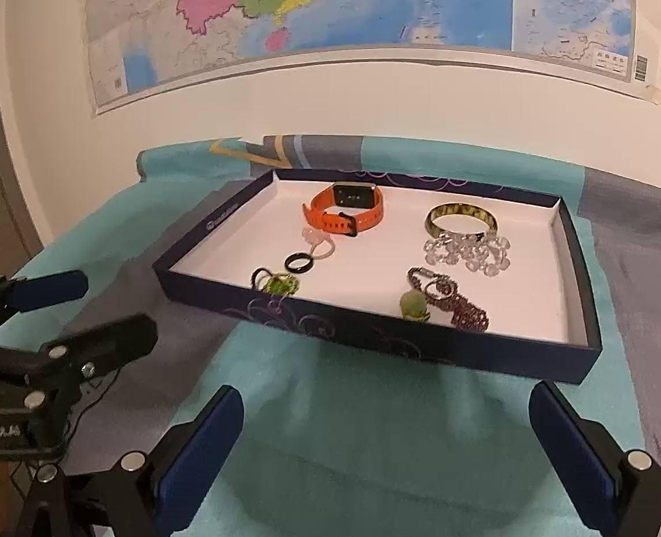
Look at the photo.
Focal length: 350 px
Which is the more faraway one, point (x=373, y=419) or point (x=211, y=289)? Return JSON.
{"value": "point (x=211, y=289)"}

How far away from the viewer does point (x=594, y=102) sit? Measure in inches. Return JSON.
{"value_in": 10.3}

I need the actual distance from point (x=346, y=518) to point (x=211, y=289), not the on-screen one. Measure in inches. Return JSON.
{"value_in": 6.3}

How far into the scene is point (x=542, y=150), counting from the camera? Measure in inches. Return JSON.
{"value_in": 12.5}

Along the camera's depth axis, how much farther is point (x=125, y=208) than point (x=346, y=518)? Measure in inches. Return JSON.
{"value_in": 12.7}

